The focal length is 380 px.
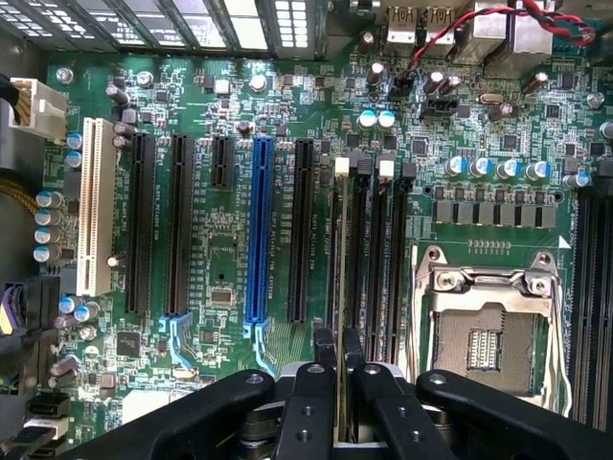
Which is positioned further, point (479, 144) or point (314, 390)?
point (479, 144)

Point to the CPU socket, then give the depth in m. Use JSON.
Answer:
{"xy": [485, 335], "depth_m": 0.188}

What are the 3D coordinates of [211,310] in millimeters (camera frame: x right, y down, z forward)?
(-48, 39, 193)

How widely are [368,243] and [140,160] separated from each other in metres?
0.119

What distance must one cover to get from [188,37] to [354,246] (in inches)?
5.02

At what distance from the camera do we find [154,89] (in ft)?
0.629

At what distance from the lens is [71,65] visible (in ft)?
0.629

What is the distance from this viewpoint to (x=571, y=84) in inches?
7.37

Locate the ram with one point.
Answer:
(341, 288)

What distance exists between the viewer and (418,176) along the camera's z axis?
190 millimetres

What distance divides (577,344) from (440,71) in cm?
15.2

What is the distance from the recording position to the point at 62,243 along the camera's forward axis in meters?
0.192

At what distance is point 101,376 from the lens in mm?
193

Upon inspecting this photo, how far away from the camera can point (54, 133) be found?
7.24 inches

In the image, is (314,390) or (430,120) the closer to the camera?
(314,390)

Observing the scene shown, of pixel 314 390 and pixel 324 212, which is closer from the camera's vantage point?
pixel 314 390

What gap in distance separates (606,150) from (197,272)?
21.7 cm

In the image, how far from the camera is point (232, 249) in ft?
0.631

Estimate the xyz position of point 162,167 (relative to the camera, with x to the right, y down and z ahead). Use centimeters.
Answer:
(-7.3, -3.4, 19.2)
